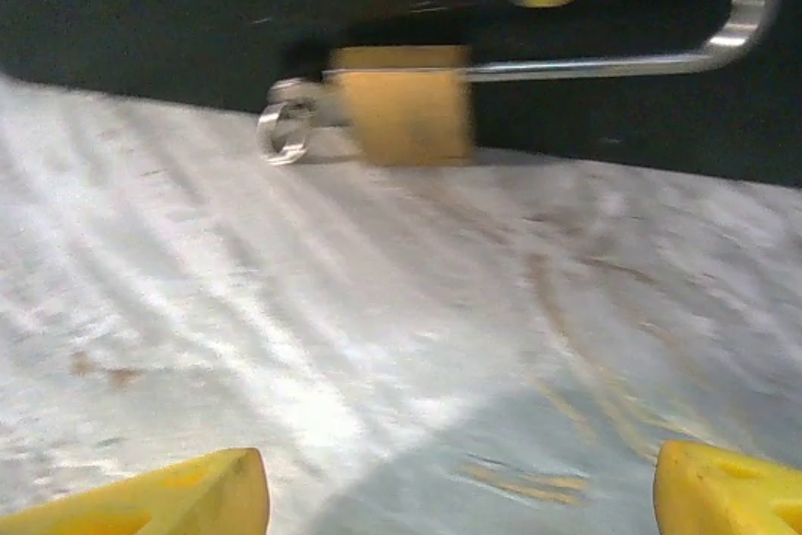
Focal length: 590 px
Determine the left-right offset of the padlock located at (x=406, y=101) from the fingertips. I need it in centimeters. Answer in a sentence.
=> The off-center distance of the padlock located at (x=406, y=101) from the gripper centerline is 1.1 cm left.
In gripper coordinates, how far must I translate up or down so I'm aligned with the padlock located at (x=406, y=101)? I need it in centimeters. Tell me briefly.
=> Move 4.8 cm up.
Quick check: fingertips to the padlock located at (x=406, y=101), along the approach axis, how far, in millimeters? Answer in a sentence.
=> Projected onto the approach axis, the distance from the fingertips to the padlock located at (x=406, y=101) comes to 53 mm.
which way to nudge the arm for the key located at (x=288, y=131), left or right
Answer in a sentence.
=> Compared with the jaws, the key located at (x=288, y=131) is off to the left.
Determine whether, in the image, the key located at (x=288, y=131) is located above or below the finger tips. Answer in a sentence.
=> In the image, the key located at (x=288, y=131) is above the finger tips.
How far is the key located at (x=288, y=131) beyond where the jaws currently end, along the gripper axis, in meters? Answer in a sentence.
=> In the pointing direction, the distance still to close between the jaws and the key located at (x=288, y=131) is 0.064 m.
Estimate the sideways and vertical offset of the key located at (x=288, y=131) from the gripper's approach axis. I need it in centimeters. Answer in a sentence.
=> It's 4.0 cm left and 3.9 cm up in the gripper's frame.
